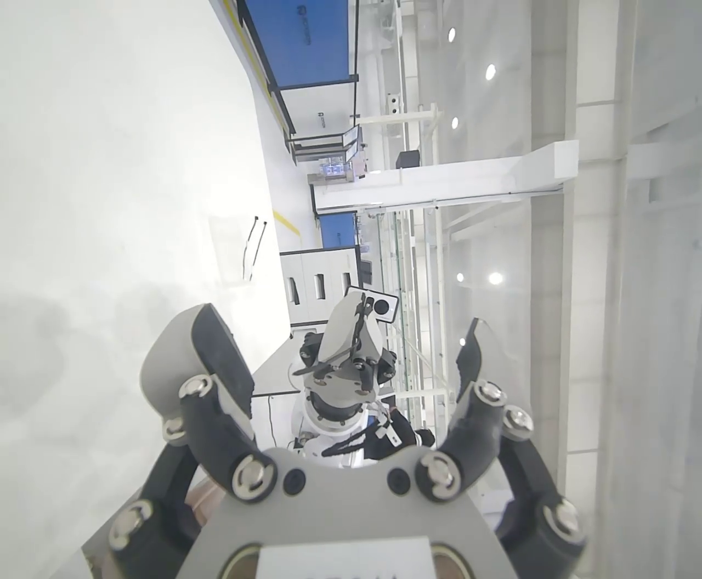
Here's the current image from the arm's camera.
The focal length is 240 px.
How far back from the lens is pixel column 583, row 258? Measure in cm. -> 261.6 cm
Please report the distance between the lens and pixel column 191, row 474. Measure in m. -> 0.075 m
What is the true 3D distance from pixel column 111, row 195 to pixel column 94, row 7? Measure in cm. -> 13.7 cm
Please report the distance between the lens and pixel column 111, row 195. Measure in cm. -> 18.6 cm
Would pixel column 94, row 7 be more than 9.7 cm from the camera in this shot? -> yep
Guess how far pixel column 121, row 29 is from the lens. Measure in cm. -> 20.4 cm
